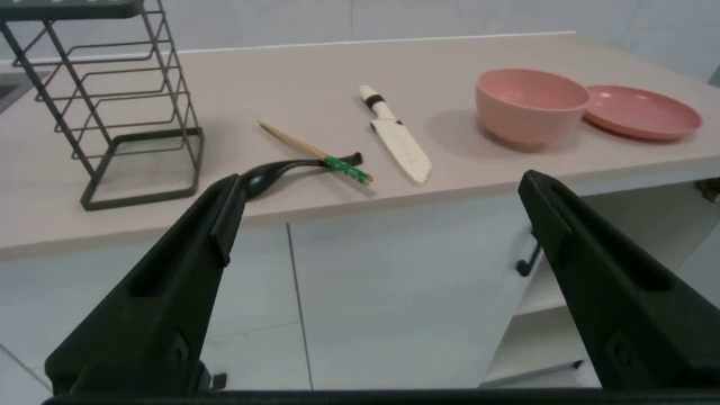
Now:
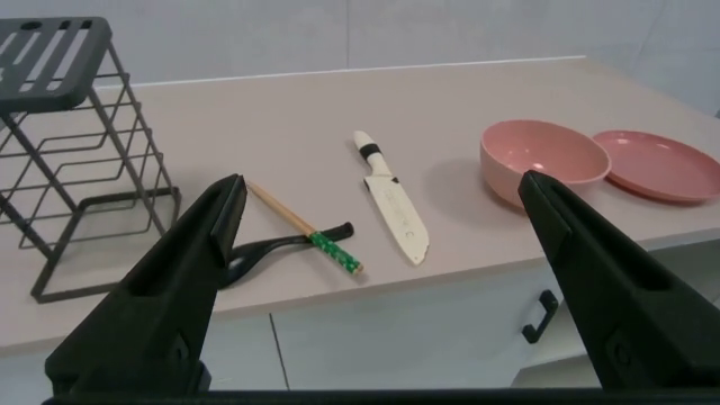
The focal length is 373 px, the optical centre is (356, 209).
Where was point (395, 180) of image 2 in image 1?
[399, 122]
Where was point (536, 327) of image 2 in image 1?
[528, 261]
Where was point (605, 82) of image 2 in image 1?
[593, 52]
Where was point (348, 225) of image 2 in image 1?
[357, 154]
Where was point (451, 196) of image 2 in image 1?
[450, 135]
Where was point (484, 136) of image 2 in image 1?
[479, 79]
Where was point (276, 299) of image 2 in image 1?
[296, 208]
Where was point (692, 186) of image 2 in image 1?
[667, 128]
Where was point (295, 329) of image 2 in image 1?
[311, 243]
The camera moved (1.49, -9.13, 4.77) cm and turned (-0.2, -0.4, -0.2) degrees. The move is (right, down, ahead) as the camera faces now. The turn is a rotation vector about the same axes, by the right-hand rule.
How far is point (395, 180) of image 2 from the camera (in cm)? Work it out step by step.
In image 1: (399, 122)
Lens distortion: small
Corrected for the turn = (399, 122) rotated by (0.2, 0.4, 0.2) degrees = (402, 121)
Shift in y = 121 − 180 = -59 px
Pixels from centre = 121 − 209 = -88 px
Depth = (focal length × move down − pixels from centre × move ahead) ÷ shift = (373 × (-9.13) − (-88) × 4.77) ÷ (-59) = (-3405.49 − (-419.76)) ÷ (-59) = -2985.73 ÷ (-59) = 50.6 cm
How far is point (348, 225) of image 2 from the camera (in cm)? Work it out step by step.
In image 1: (357, 154)
Lens distortion: small
Corrected for the turn = (357, 154) rotated by (0.2, 0.4, 0.2) degrees = (360, 153)
Shift in y = 153 − 225 = -72 px
Pixels from centre = 153 − 209 = -56 px
Depth = (focal length × move down − pixels from centre × move ahead) ÷ shift = (373 × (-9.13) − (-56) × 4.77) ÷ (-72) = (-3405.49 − (-267.12)) ÷ (-72) = -3138.37 ÷ (-72) = 43.6 cm
